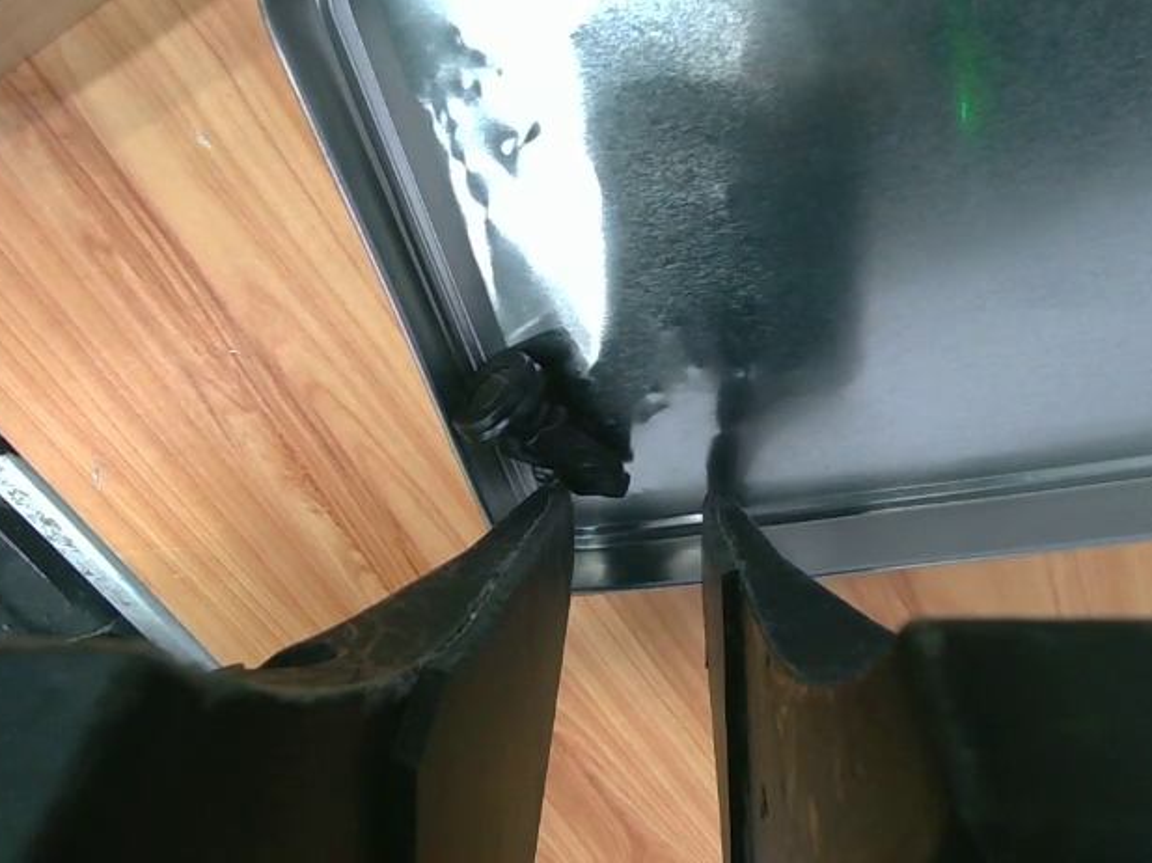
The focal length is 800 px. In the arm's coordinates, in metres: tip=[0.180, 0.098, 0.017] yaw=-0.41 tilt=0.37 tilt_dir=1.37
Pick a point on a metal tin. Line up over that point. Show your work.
Metal tin: pixel (983, 243)
Going straight down, the gripper lands at: (637, 488)
Gap right in the image ≈ 0.055 m
Gap up in the image ≈ 0.051 m
Image right, in the arm's axes = (cos(yaw), sin(yaw)) = (cos(-0.41), sin(-0.41)) = (0.917, -0.399)
Image up, in the arm's axes = (-sin(yaw), cos(yaw)) = (0.399, 0.917)
Move = gap right × image right + gap up × image up = 0.055 × (0.917, -0.399) + 0.051 × (0.399, 0.917) = (0.071, 0.025) m
Target = tip + move = (0.180, 0.098) + (0.071, 0.025) = (0.251, 0.123) m
Distance to move = √(0.071² + 0.025²) = 0.075 m
Lined up to begin with (within 0.02 m)? 0.075 ≥ 0.02, so no
